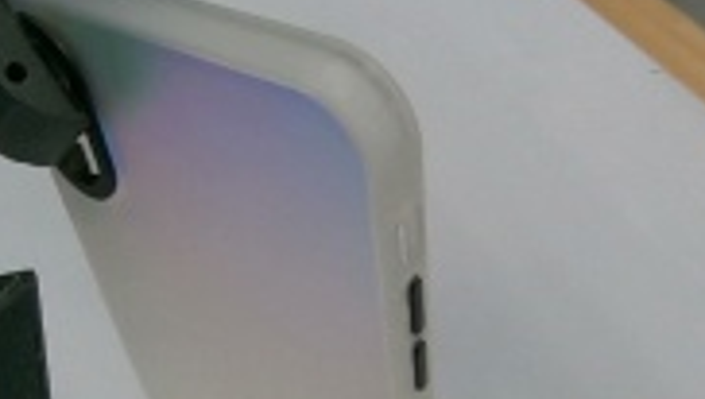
- 3D distance between the little side buttons at (416, 327) and the case at (265, 273) (mm): 25
- estimated 3D distance, pixel (98, 187) to pixel (79, 83) (mm): 18
- farther target (pixel (63, 327), the case at (265, 273)): pixel (63, 327)
- pixel (79, 83) camera distance (mm): 130
- the little side buttons at (416, 327) observed depth (mm): 120
- farther one between pixel (695, 156) and pixel (102, 168): pixel (695, 156)
- camera range to pixel (668, 137) (mm): 435
